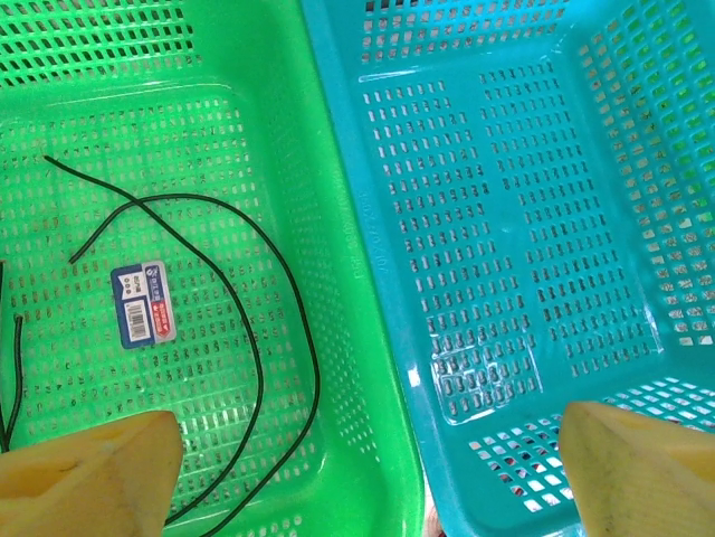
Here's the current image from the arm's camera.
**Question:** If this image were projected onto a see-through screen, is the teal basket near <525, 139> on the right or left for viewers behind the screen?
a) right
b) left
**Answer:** b

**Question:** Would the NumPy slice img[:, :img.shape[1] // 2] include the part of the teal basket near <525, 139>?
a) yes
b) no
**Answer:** b

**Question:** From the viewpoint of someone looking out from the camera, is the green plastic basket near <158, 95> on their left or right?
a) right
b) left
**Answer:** b

